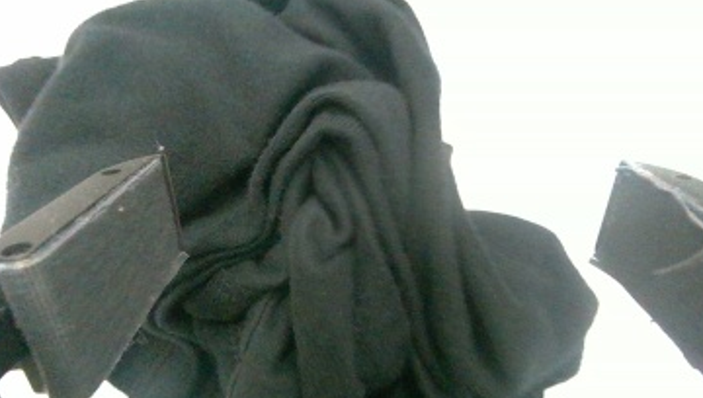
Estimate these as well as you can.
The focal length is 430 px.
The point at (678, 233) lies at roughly 7.1 cm from the camera.
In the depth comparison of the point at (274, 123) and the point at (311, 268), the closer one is the point at (311, 268).
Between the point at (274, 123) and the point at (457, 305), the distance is 6.8 cm.
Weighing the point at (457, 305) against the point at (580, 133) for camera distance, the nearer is the point at (457, 305).
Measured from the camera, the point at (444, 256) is 10.0 cm away.
